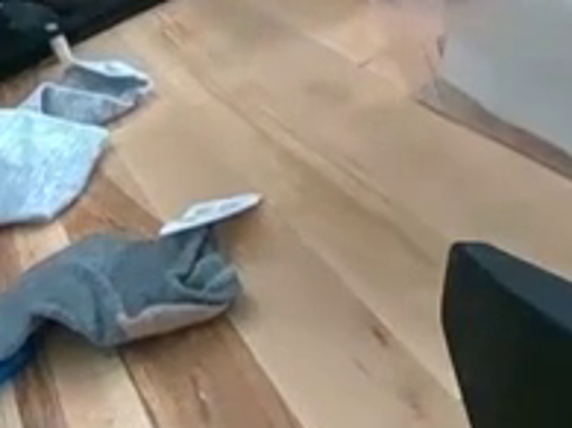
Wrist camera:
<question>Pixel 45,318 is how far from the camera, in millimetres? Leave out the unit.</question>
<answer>408</answer>
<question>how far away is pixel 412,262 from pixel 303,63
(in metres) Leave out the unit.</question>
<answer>0.205</answer>
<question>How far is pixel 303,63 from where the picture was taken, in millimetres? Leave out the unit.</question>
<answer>544</answer>
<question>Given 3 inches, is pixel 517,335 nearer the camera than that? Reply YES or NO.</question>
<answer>NO</answer>
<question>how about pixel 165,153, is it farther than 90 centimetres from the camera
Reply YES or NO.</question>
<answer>NO</answer>
